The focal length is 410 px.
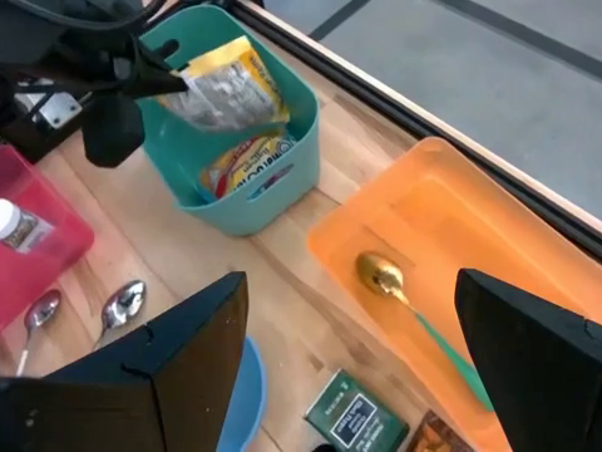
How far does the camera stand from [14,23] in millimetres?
242

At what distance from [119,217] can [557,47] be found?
5.628 ft

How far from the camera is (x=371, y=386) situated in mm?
408

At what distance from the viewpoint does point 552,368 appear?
0.07 meters

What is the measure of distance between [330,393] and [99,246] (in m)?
0.36

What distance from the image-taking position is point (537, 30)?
1580 mm

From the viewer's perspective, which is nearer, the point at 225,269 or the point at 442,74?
the point at 225,269

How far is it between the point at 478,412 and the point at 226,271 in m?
0.31

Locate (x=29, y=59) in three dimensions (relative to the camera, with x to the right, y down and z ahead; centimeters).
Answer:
(-16.4, -10.0, 25.3)

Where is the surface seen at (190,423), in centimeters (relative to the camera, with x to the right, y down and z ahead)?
(-1.9, 3.4, 7.1)

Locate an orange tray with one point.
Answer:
(494, 271)

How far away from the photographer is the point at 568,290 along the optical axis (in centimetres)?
39.7

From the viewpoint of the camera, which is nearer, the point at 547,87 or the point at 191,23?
the point at 191,23

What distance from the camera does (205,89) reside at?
1.380ft

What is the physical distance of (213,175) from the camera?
19.91 inches

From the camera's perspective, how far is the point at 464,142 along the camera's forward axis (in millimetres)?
488

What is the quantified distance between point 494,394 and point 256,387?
0.33 metres

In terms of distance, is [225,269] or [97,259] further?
[97,259]
